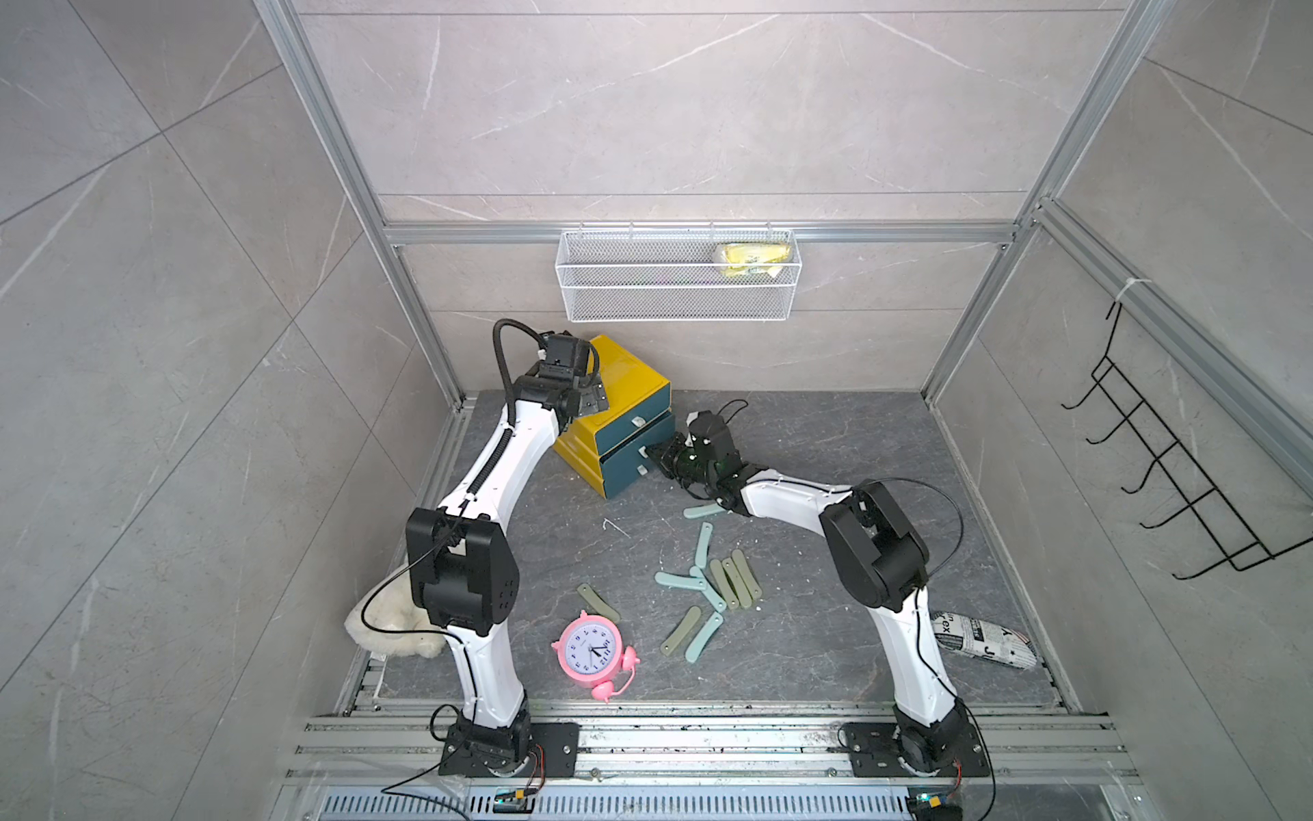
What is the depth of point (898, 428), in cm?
117.2
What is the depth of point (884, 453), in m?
1.123
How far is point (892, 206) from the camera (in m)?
0.914
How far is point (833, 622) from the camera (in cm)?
87.9
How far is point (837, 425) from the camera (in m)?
1.174
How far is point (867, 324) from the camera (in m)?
1.107
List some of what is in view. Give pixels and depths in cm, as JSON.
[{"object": "yellow sponge in basket", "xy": [740, 259], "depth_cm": 86.5}, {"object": "mint knife vertical", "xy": [702, 549], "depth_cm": 96.3}, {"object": "mint knife", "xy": [695, 650], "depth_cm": 84.4}, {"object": "mint knife diagonal", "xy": [714, 600], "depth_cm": 89.7}, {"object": "white wire mesh basket", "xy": [714, 275], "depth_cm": 91.2}, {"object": "pink alarm clock", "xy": [591, 649], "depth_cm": 82.2}]
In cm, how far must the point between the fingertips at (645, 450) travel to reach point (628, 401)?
12.0
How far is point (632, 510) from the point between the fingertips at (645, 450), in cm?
13.3
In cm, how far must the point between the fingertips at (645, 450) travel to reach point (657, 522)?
15.0
